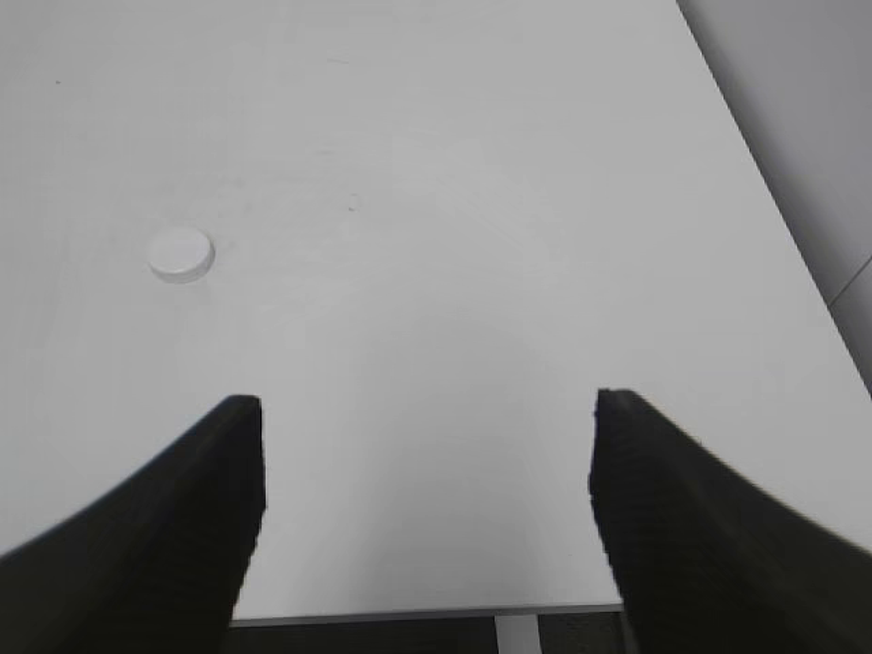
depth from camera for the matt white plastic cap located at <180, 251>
0.436 metres
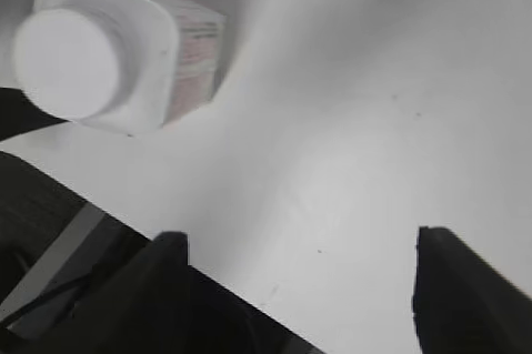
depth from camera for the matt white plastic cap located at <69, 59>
0.187 metres
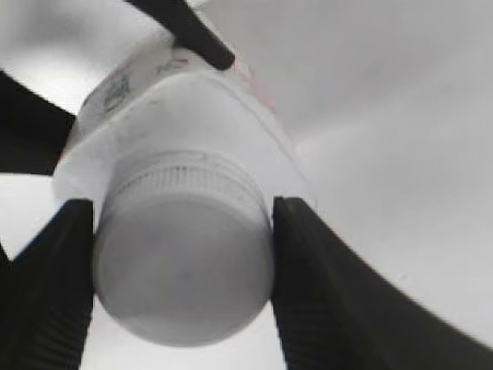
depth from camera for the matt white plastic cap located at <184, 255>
0.106 metres
